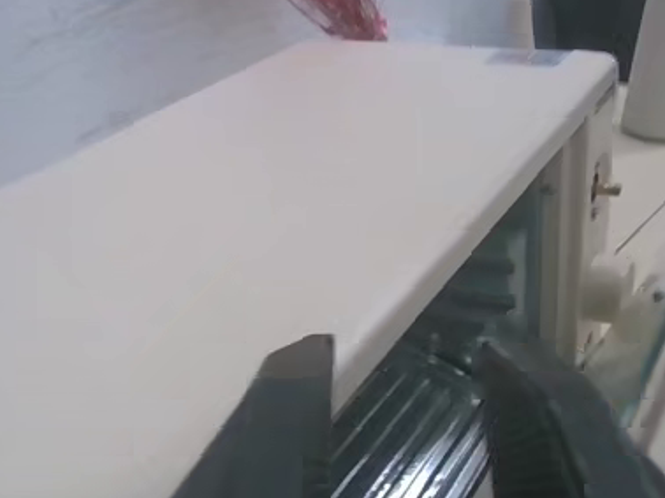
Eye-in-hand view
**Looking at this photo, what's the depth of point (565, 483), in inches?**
2.5 in

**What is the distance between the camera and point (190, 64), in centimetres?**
59.0 cm

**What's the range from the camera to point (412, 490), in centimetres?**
28.1 cm

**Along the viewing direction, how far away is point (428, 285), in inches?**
6.8 in

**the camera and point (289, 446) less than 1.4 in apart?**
no

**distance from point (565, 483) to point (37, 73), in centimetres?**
52.3 cm

